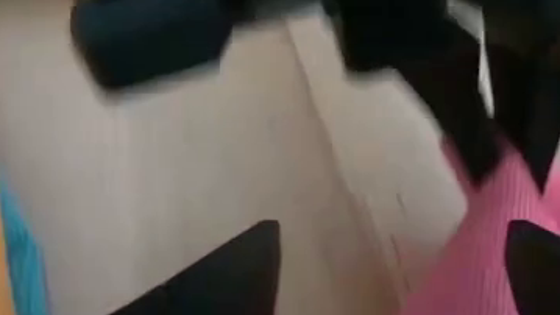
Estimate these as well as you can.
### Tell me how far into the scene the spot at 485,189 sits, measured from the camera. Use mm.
136 millimetres

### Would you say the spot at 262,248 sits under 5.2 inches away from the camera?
yes

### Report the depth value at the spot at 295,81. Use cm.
23.9 centimetres

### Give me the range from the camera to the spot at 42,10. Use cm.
23.7 centimetres

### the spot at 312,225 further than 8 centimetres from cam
yes

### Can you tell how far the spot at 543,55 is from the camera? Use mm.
116 millimetres

